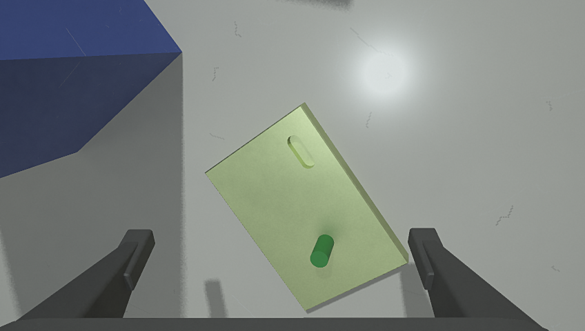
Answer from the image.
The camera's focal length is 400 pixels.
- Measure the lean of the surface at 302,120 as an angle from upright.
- 90°
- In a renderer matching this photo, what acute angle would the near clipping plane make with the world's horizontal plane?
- 22°
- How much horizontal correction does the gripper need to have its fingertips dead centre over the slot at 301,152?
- 2 cm
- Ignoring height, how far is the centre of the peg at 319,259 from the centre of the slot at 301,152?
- 4 cm
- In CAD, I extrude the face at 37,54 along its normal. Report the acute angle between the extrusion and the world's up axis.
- 90°
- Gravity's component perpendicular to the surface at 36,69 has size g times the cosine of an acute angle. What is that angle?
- 90°
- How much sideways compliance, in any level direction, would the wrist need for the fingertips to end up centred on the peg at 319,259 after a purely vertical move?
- 2 cm
